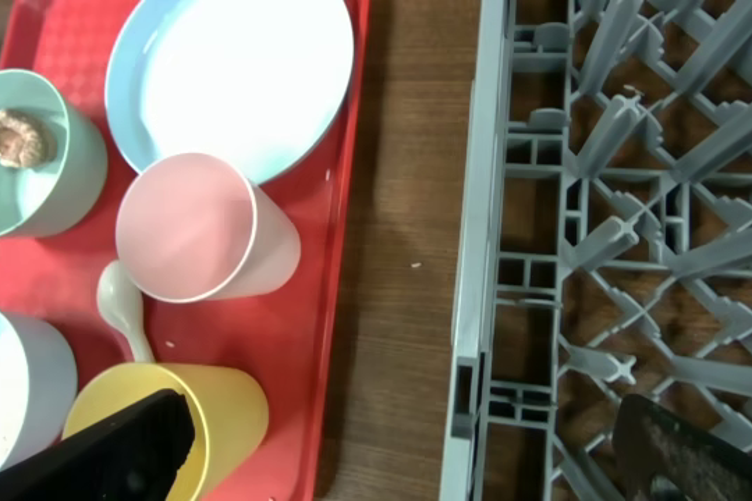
- Which of these two is farther away from the gripper's fingertips: the plate at (227, 81) or the pink cup at (209, 238)?
- The plate
- Given the mint cup at (17, 202) and the yellow cup at (224, 394), which one is closer to the end-effector's fingertips?
- The yellow cup
